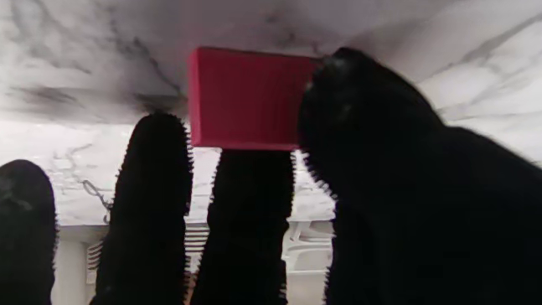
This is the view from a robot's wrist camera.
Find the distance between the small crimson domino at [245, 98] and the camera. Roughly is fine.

8cm.

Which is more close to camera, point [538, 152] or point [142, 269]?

Point [142, 269].

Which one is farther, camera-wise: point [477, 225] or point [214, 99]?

Point [214, 99].

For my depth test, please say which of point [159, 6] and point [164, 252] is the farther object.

Point [164, 252].

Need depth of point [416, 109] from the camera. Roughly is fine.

7cm.

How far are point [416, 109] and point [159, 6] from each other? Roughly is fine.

4cm.

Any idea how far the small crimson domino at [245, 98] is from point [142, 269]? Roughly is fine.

4cm.

